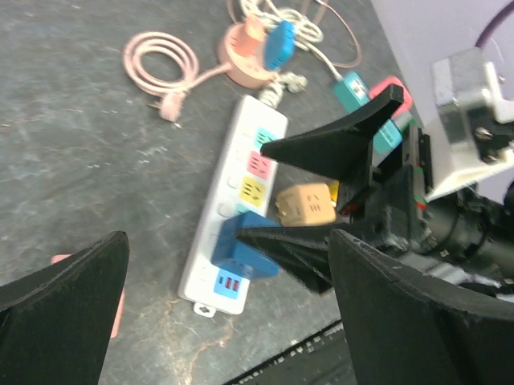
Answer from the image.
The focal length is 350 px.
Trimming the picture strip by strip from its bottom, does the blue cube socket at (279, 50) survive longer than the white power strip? yes
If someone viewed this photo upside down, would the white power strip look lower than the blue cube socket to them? no
